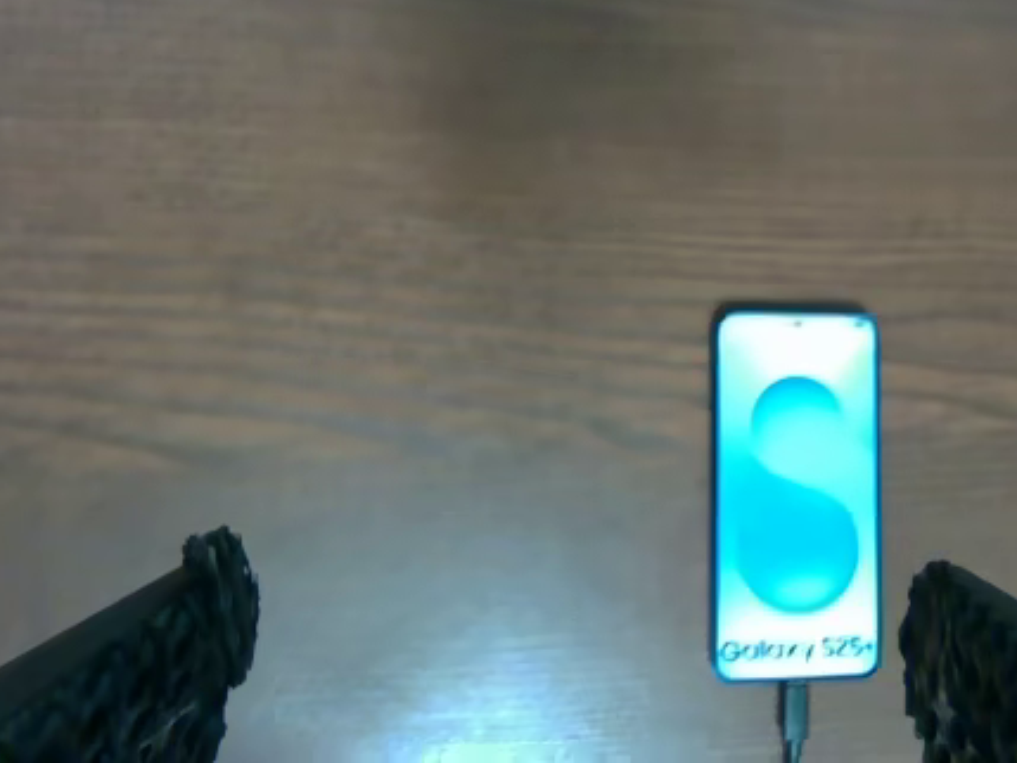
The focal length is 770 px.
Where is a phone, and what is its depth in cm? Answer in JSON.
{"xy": [792, 349], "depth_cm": 33.5}
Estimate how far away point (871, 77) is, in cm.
35.9
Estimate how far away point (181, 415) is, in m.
0.31
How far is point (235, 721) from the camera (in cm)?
30.2
